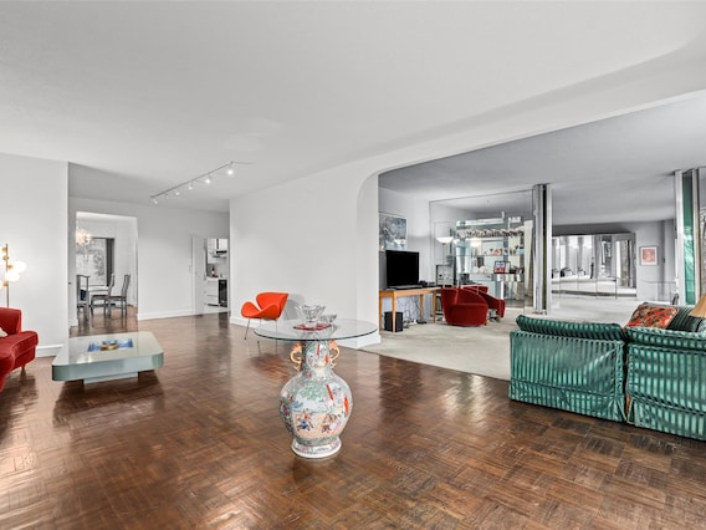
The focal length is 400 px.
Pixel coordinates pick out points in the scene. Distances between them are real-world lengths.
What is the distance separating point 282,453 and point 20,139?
4.86 meters

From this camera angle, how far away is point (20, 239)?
533cm

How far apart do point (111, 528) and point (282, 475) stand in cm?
88

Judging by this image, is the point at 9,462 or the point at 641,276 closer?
the point at 9,462

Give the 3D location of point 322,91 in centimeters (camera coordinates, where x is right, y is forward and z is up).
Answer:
(-27, 353, 153)

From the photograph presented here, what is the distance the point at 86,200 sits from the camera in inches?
339

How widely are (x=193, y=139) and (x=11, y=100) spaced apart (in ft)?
5.53

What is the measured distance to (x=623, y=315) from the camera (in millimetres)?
10115

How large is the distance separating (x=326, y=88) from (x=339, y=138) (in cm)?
138

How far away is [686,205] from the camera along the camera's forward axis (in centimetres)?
732

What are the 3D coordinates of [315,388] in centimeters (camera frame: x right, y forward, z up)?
(-25, 263, -81)

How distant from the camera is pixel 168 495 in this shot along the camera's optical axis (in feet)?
7.12

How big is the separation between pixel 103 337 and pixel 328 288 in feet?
10.4

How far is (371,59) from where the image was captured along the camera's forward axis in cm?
299

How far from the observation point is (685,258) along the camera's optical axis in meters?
7.20

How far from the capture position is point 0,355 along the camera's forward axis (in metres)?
3.49

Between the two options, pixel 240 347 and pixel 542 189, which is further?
pixel 542 189

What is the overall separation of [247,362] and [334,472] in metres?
2.98

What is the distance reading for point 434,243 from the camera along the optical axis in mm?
10449

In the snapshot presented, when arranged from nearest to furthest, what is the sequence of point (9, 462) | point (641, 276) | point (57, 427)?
point (9, 462), point (57, 427), point (641, 276)

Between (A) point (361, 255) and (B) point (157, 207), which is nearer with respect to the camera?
(A) point (361, 255)

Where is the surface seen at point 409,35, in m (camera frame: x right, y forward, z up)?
(0.38, 2.69, 1.54)

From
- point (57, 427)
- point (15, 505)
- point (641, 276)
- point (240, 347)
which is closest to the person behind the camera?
point (15, 505)
